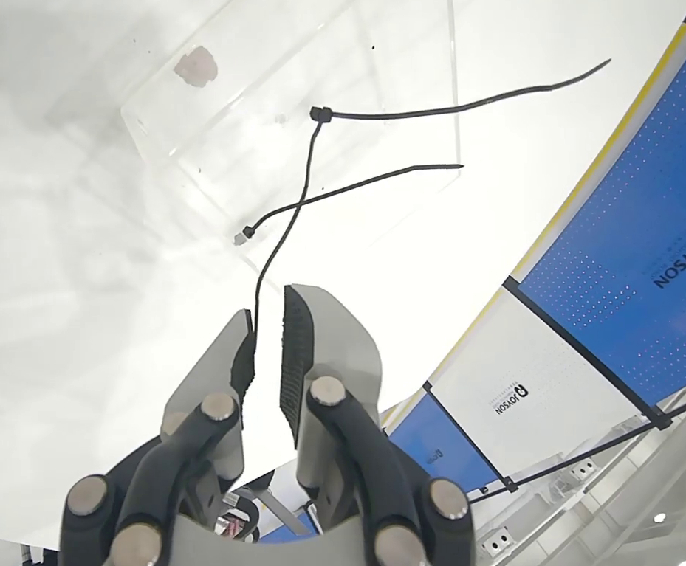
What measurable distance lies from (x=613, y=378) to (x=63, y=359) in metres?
2.546

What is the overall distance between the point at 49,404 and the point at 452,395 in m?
3.359

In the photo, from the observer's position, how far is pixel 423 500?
71 millimetres

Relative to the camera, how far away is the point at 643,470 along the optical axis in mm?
4475

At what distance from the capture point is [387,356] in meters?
0.444

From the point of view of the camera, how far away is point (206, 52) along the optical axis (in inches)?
4.32

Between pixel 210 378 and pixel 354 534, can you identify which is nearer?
pixel 354 534

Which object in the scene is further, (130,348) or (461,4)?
(130,348)

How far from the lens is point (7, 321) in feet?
0.432

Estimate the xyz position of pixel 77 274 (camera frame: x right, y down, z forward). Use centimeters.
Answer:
(-11.1, -0.3, 13.7)

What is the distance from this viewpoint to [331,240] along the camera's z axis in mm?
221

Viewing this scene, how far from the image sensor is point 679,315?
5.805ft

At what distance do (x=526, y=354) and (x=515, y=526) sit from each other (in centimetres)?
350.6

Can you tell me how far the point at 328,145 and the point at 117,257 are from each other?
107 millimetres

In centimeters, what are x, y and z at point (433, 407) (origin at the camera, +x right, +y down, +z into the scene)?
(81.7, 116.3, 350.8)

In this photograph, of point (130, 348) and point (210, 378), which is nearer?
point (210, 378)

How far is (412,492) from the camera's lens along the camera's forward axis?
73 millimetres
